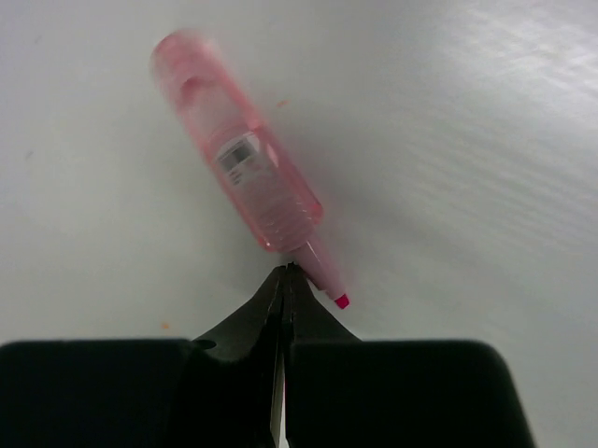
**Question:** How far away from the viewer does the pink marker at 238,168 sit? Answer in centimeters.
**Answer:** 13.2

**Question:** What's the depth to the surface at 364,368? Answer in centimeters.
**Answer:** 3.3

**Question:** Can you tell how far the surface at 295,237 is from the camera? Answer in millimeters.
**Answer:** 139

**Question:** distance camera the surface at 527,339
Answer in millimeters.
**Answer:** 138

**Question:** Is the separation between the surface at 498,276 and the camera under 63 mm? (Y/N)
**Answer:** N

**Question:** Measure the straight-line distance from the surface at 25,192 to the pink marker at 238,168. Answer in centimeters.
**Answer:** 11.1

